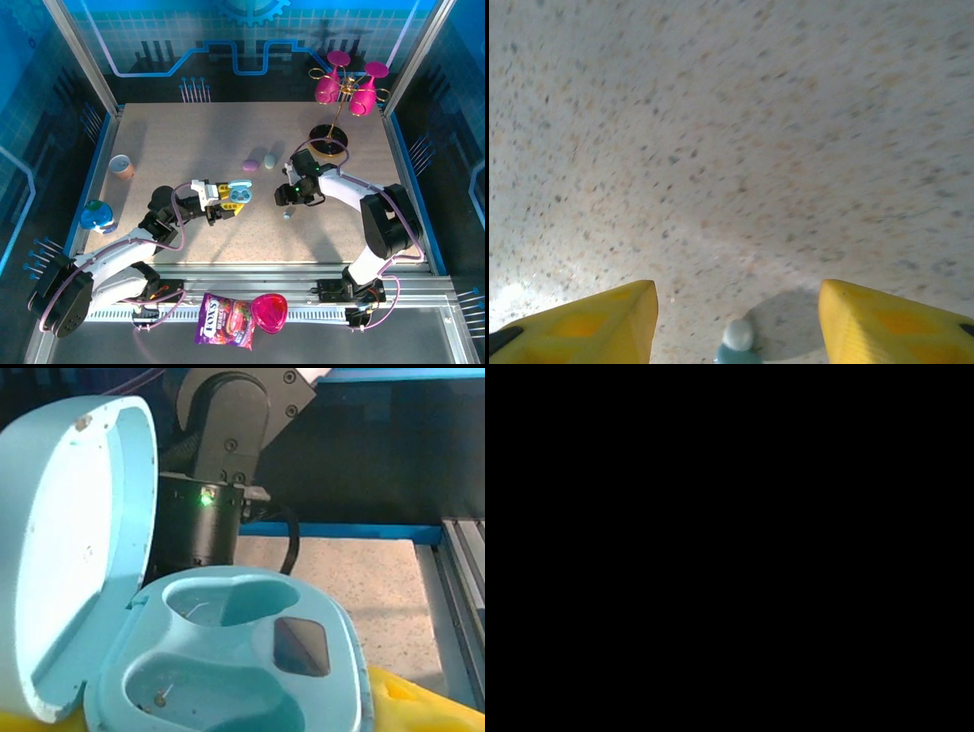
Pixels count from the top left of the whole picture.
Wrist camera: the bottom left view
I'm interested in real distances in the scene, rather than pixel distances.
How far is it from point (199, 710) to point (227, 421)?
0.192m

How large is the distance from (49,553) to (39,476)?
0.021 m

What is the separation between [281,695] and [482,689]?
44.5cm

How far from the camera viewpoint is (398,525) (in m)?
0.744

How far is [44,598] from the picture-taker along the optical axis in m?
0.074

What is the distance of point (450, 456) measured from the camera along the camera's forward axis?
68.6 centimetres

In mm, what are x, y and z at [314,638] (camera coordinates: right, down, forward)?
(11, 14, 82)

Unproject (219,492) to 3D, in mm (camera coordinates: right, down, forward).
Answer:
(-13, -31, 273)

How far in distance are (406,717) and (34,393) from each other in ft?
2.677

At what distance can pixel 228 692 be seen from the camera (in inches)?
2.87

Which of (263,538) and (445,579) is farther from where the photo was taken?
(263,538)

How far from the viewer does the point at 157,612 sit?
0.086 metres

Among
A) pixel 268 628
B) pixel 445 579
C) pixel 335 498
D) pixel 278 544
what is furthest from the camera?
pixel 335 498

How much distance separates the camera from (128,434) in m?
0.092

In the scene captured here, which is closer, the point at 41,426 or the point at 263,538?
the point at 41,426

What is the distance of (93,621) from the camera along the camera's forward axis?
89 millimetres

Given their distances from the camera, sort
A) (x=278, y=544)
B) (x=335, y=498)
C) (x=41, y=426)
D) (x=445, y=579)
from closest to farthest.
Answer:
1. (x=41, y=426)
2. (x=445, y=579)
3. (x=278, y=544)
4. (x=335, y=498)

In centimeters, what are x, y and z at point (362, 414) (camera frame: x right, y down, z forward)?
(16.2, -18.2, 68.4)

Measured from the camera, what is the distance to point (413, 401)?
0.664 m

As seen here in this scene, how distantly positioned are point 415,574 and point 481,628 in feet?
0.353

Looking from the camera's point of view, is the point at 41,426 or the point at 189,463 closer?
the point at 41,426

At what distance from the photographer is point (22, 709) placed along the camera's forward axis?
0.200 ft

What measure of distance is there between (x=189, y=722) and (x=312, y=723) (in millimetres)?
16
